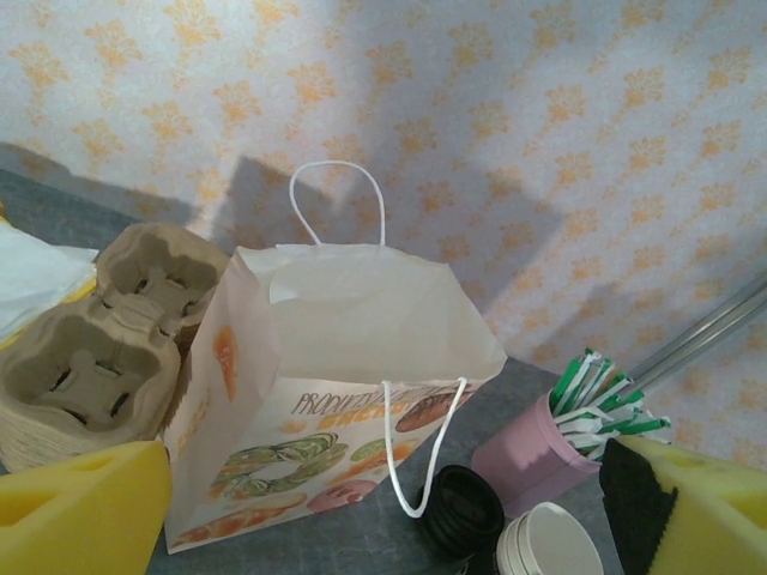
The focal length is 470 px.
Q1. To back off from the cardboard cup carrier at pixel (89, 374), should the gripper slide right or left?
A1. right

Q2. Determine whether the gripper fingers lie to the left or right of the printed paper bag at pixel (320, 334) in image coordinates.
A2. right

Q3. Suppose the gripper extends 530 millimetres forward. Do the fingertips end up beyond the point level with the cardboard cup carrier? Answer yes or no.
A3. yes

